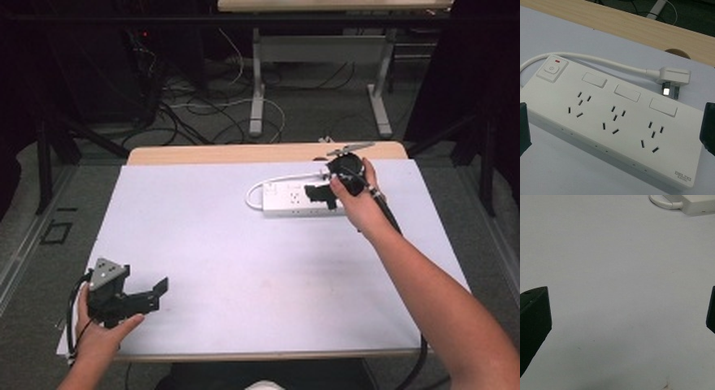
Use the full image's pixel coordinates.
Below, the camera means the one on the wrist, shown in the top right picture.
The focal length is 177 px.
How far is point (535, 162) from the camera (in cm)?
19.8
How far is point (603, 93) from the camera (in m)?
0.212
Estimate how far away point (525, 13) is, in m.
0.339
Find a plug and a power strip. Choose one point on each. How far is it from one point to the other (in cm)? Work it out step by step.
Plug: at (670, 77), depth ≈ 21.2 cm
Power strip: at (608, 122), depth ≈ 19.4 cm
Offset in the image plane ≈ 9.1 cm
Depth offset = 21.2 - 19.4 = 1.8 cm
Straight-line distance = √(offset in the image plane² + depth offset²) = √(9.1² + 1.8²) = 9.3 cm
